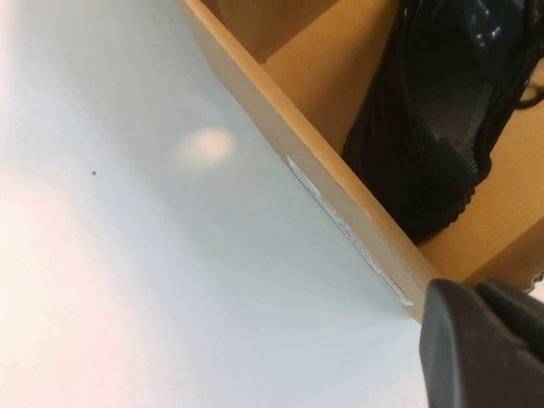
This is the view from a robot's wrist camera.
> What's the distance from my viewpoint to the spot at (x=142, y=331)? Roughly is fine.
36 cm
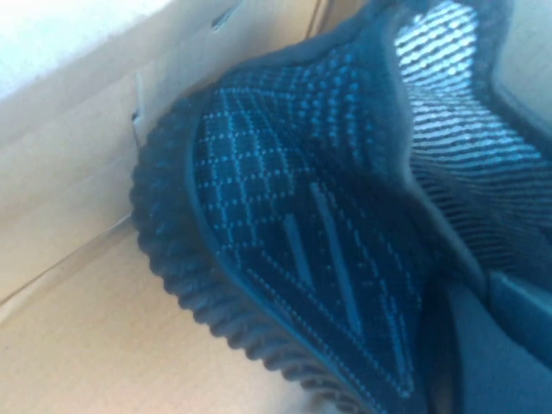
> What's the distance from my viewpoint to the spot at (x=331, y=210)? Roughly is fine.
14 cm
